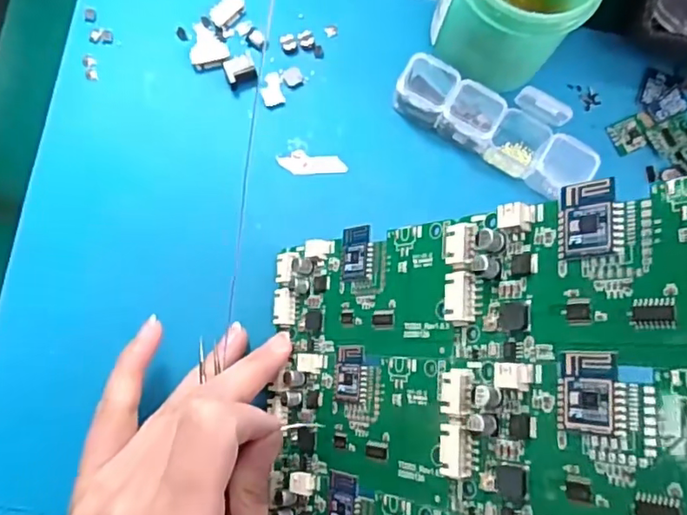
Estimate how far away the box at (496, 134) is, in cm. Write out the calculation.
Edges: (406, 64), (595, 174)
Physical span ≈ 10.1 cm
Span in the image = √((595 − 406)² + (174 − 64)²) = 219 px
Focal length ≈ 580 px
Distance from the camera = focal length × physical span ÷ span in the image = 580 × 10.1 ÷ 219 = 26.7 cm
